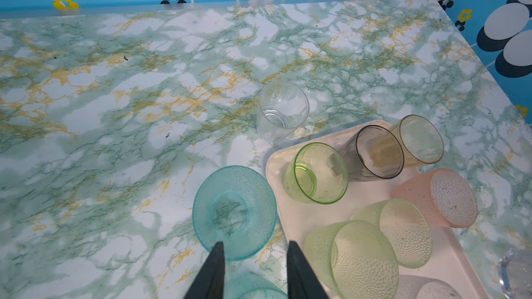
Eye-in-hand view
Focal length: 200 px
[INFO] Image vertical correction to aim the gripper at the tray located at (448,265): down
[INFO] the tray located at (448,265) camera depth (cm): 32
[INFO] lateral correction for the tray located at (448,265) (cm; count right as positive): +31
